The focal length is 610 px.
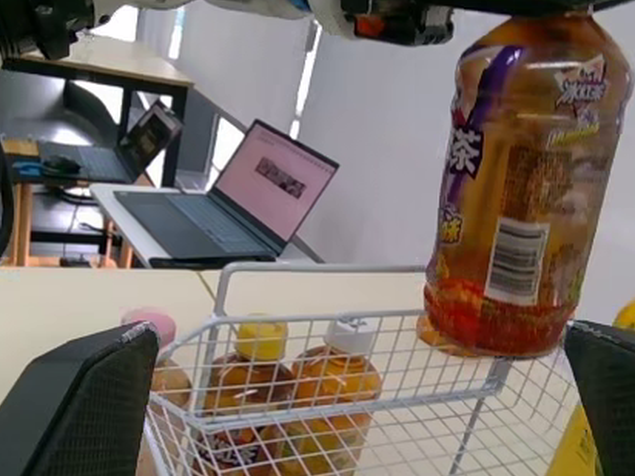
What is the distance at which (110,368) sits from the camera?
0.077 m

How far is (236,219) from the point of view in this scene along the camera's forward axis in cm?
124.5

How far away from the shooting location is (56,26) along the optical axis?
23.7 cm

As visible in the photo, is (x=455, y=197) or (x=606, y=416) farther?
(x=455, y=197)

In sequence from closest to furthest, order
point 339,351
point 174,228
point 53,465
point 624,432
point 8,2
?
point 53,465, point 624,432, point 8,2, point 339,351, point 174,228

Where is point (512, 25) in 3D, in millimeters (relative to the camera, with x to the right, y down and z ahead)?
(70, -76, 223)

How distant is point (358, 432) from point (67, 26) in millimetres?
283

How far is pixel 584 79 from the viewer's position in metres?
0.210

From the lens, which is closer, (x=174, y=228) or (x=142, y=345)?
(x=142, y=345)

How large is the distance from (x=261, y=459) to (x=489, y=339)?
174 mm

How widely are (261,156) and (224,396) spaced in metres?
0.981

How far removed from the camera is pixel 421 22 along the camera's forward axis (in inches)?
9.82

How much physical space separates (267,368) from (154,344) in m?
0.265

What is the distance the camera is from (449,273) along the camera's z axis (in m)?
0.254

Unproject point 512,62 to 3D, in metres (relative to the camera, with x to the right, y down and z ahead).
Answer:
(0.068, -0.061, 0.214)

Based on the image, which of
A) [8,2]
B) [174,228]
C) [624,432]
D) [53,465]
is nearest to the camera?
[53,465]

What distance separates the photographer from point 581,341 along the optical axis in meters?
0.098

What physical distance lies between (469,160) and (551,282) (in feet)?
0.193

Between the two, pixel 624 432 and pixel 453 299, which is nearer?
pixel 624 432

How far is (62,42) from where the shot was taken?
0.798 feet

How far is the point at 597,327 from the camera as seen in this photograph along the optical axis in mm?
97

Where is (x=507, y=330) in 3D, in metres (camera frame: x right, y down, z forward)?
(0.078, 0.038, 0.245)

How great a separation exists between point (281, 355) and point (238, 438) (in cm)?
5.4
